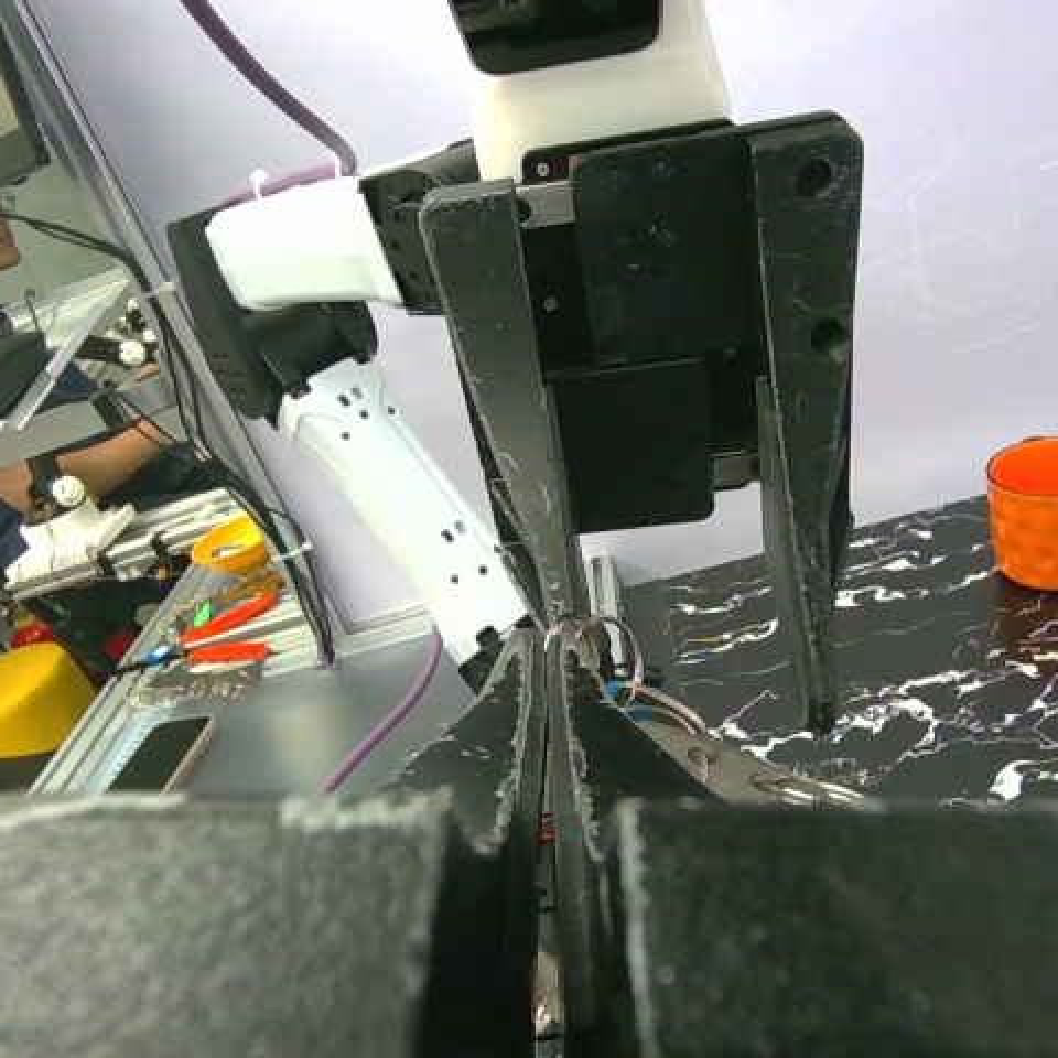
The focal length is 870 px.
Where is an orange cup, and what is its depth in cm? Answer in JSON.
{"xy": [1054, 486], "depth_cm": 63.7}
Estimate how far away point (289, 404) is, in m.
0.52
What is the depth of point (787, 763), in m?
0.56
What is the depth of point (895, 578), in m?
0.70
